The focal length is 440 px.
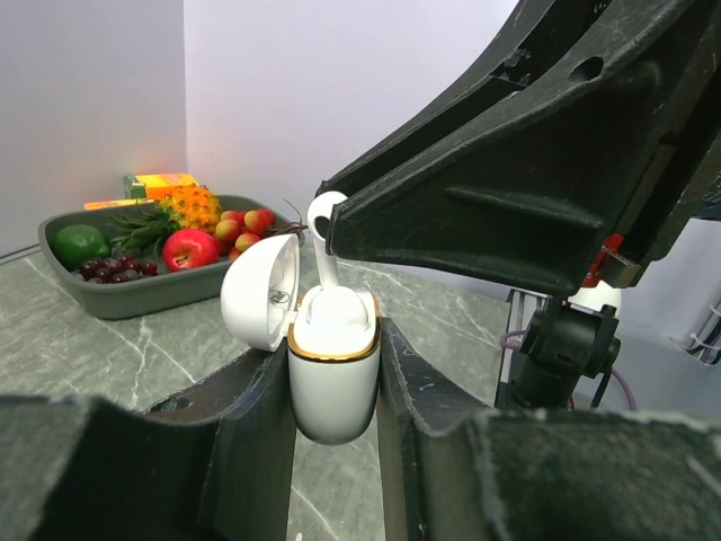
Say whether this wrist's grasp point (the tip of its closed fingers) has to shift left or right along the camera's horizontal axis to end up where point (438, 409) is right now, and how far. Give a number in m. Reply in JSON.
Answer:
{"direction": "right", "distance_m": 0.020}

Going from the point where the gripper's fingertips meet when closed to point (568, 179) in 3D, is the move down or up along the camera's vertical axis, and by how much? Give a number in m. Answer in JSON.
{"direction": "up", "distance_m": 0.045}

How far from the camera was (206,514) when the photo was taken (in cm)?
6.2

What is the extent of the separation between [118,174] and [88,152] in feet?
0.237

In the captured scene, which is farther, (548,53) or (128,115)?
(128,115)

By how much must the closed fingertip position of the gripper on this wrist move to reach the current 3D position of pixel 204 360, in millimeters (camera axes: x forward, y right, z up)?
(374, -178, -86)

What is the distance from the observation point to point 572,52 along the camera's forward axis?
0.382ft

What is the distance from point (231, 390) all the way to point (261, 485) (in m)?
0.020

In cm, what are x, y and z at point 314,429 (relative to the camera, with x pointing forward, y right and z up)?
(10.5, -1.1, -3.7)

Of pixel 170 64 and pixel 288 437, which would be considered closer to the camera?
pixel 288 437

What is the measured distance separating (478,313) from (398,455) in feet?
2.203

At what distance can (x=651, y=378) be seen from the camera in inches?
24.34

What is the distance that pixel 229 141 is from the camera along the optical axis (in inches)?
34.84

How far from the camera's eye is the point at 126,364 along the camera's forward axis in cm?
49.8

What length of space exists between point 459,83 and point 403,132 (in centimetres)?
2.6

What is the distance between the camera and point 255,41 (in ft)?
2.572

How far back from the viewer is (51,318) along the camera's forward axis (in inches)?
21.62

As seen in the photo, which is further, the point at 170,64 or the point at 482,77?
the point at 170,64

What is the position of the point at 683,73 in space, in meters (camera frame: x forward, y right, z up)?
(0.108, 0.080, 0.049)

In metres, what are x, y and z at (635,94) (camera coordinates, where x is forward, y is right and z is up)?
(0.113, 0.072, 0.047)

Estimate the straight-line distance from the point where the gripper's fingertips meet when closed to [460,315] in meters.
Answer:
0.577

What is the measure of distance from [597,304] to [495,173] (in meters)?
0.377

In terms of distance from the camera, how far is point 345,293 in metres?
0.110

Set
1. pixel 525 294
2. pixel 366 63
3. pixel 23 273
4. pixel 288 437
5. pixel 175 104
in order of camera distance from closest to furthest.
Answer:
1. pixel 288 437
2. pixel 23 273
3. pixel 366 63
4. pixel 525 294
5. pixel 175 104

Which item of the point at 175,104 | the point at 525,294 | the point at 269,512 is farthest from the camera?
the point at 175,104

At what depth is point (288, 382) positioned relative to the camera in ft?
0.377

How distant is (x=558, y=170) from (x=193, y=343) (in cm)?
51.1
